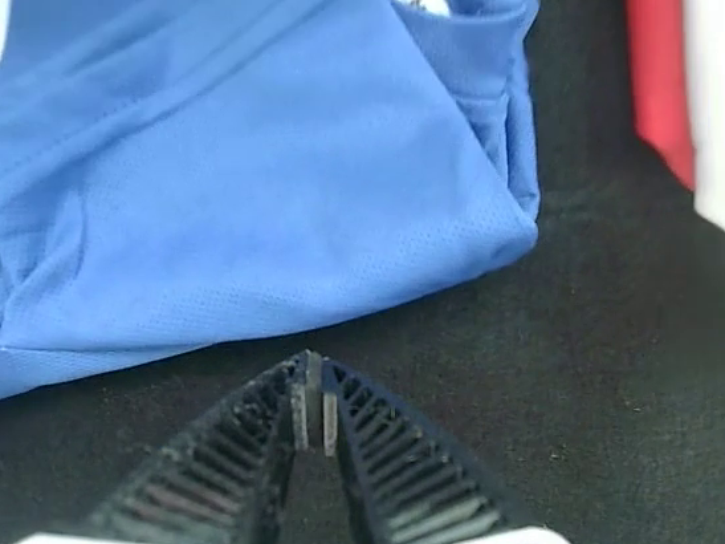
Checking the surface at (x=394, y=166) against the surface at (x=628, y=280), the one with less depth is the surface at (x=394, y=166).
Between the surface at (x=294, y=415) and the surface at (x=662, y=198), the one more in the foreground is the surface at (x=294, y=415).
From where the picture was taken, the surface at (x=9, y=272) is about 17.1 cm away.
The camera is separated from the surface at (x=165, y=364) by 18.6 cm.
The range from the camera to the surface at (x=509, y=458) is 18.7 cm.
